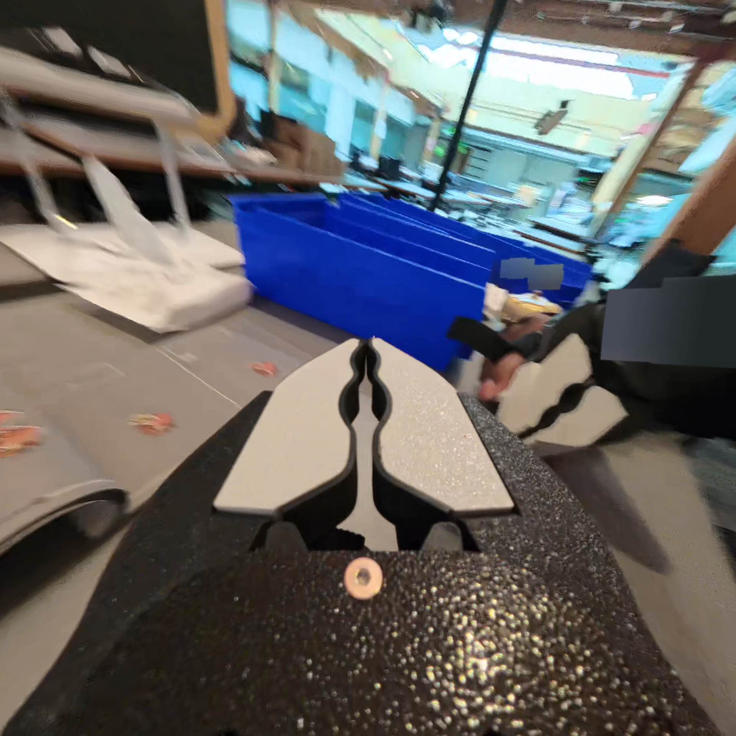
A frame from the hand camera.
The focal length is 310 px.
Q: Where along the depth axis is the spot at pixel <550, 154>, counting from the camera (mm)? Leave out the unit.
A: 4997
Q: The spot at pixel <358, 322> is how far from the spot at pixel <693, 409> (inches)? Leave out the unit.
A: 14.6
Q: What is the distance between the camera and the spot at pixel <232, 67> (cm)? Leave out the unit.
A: 479.2
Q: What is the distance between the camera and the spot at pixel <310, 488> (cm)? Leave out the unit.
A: 6.6
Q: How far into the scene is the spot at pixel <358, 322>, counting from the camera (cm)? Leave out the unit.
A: 34.8
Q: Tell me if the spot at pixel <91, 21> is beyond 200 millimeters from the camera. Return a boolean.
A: True
